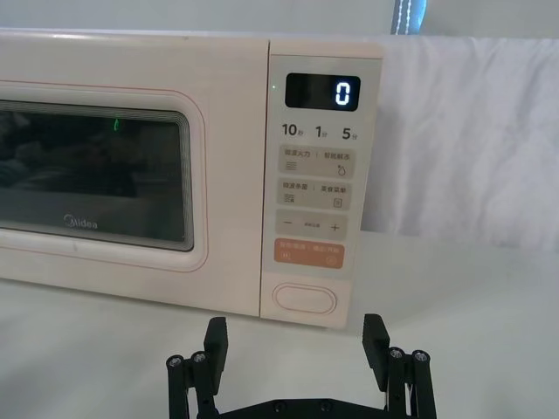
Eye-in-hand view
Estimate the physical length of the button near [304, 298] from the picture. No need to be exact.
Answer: around 57 mm
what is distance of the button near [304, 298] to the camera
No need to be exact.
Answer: around 303 mm
